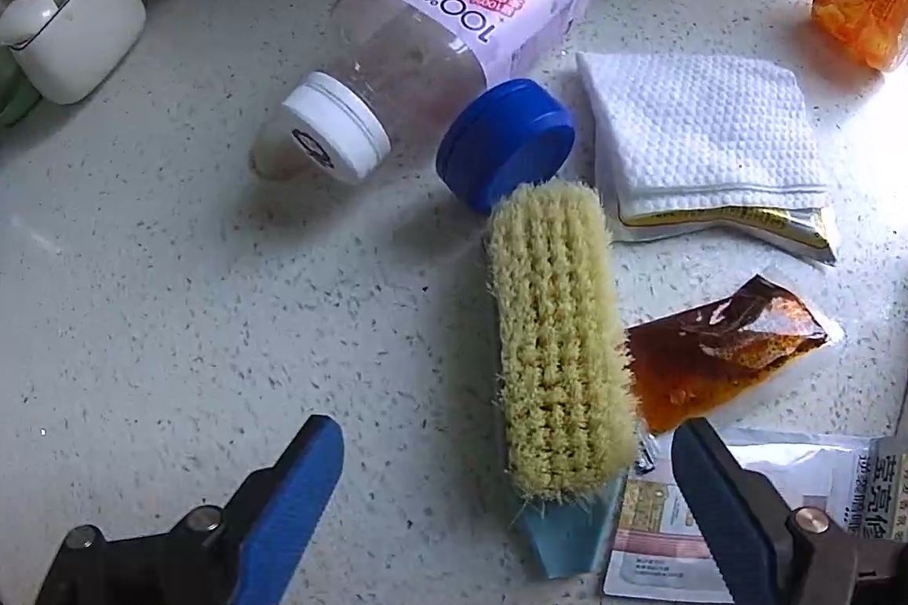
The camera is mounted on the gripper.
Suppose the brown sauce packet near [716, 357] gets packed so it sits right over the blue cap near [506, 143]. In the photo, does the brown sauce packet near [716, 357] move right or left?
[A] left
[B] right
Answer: A
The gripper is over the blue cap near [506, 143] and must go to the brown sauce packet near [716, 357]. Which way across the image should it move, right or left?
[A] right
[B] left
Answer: A
